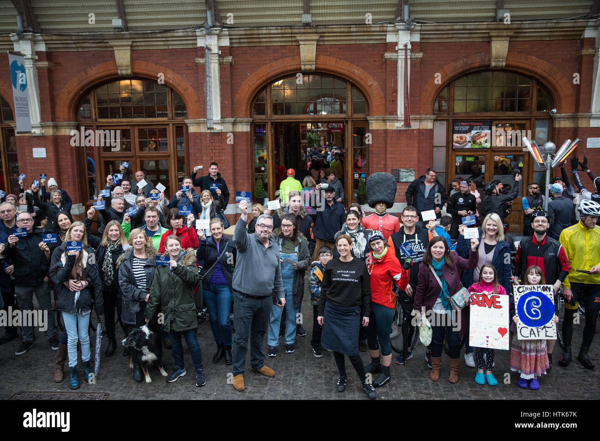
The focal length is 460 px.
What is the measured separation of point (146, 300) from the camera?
19.8 feet

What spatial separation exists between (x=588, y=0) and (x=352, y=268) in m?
11.1

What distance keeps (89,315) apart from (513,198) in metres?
8.01

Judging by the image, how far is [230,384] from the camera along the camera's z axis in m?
5.96

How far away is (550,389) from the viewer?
5.69 m

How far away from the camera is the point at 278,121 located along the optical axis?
13195 mm

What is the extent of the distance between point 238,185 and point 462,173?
6.41 metres

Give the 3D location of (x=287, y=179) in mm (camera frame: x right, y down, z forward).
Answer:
(-312, -1015, 11359)

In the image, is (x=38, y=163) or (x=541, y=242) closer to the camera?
(x=541, y=242)

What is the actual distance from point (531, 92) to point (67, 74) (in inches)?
513

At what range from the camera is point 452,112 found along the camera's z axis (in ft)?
42.6

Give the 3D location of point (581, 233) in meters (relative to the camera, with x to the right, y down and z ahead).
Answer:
(3.87, 0.18, 6.35)

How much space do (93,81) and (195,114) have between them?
10.3 feet

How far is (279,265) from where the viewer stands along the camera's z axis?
6.05 m

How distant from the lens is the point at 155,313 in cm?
583

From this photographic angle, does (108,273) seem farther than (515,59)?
No

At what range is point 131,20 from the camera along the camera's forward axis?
1252 centimetres

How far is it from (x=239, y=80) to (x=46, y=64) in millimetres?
5367

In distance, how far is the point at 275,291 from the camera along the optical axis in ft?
20.2

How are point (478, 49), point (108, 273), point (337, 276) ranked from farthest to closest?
point (478, 49), point (108, 273), point (337, 276)

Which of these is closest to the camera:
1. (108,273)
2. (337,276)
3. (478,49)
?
(337,276)

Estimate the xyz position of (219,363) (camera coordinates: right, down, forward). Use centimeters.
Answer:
(-114, 202, 652)

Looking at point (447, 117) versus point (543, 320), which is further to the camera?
point (447, 117)
